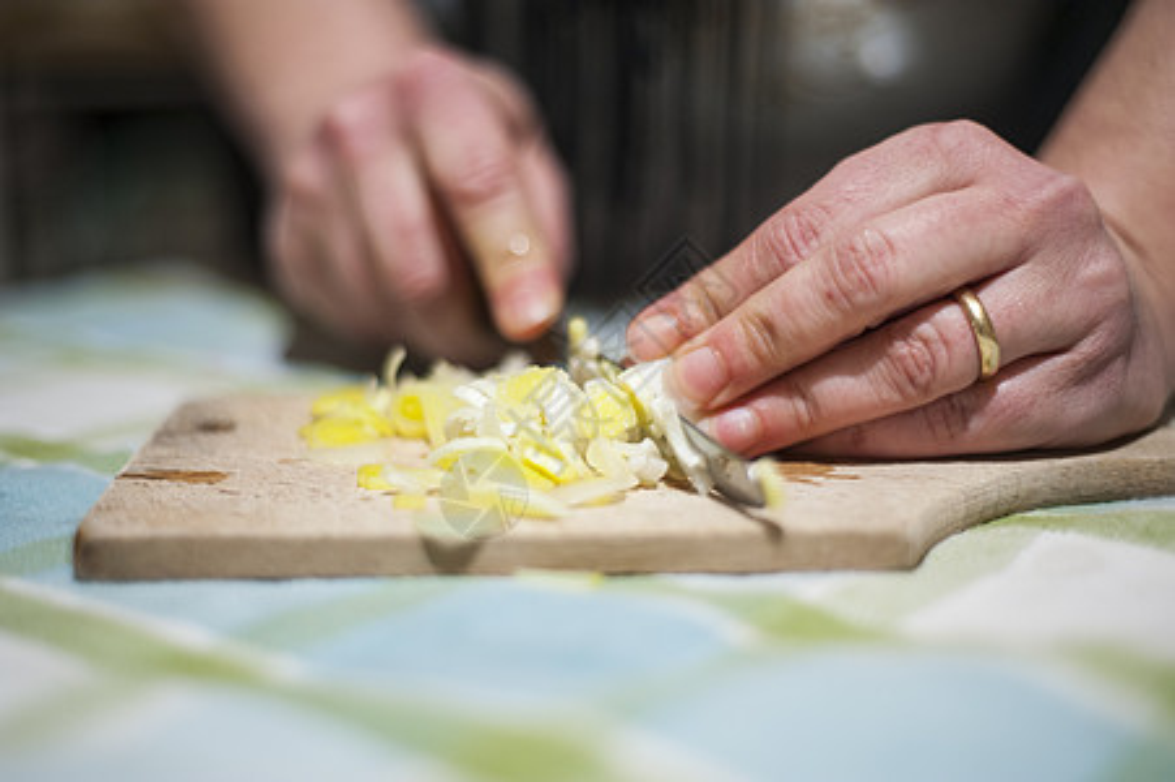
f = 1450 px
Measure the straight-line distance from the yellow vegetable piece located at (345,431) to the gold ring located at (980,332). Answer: 0.147 metres
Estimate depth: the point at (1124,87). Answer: 0.344 metres
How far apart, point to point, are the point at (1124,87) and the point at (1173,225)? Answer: 0.035 metres
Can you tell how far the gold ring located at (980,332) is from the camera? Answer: 0.311 metres
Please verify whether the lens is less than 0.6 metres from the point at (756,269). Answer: yes
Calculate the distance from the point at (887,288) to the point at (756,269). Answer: 0.031 metres
